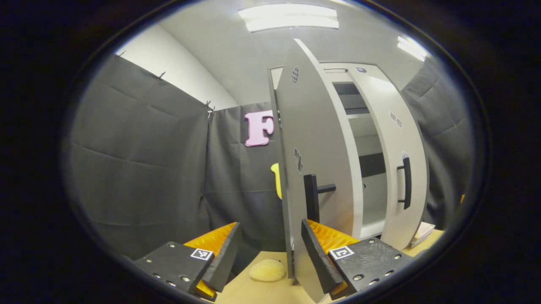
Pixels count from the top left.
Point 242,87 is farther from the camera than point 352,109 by 1779 mm.
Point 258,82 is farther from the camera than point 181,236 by 1735 mm.
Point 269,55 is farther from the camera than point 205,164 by 657 mm.
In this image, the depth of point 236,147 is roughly 969 mm.
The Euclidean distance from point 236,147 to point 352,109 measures 816 mm.
